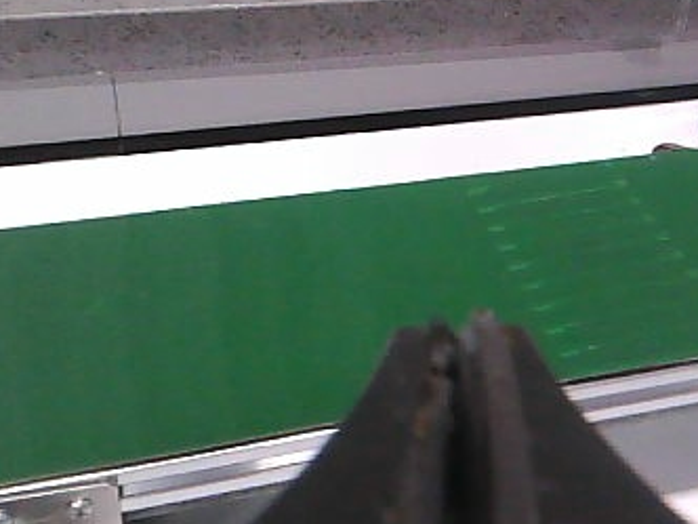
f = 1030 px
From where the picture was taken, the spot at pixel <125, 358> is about 16 inches away.
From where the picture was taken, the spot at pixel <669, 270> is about 17 inches away.
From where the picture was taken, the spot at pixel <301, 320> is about 16 inches away.
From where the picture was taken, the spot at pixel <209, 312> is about 17 inches away.
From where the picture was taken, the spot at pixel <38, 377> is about 16 inches away.
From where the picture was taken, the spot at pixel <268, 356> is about 16 inches away.
